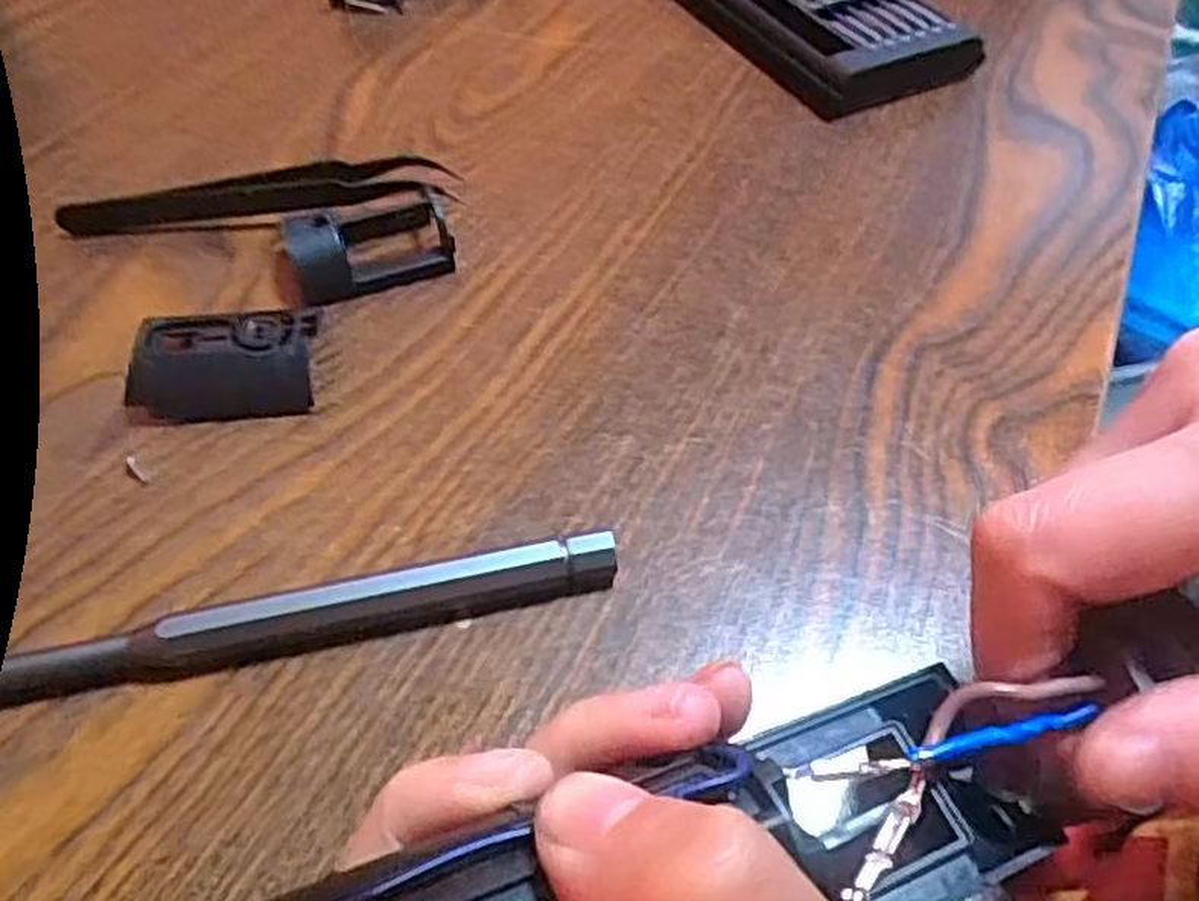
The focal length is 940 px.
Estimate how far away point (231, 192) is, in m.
0.266
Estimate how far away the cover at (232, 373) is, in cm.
23.1
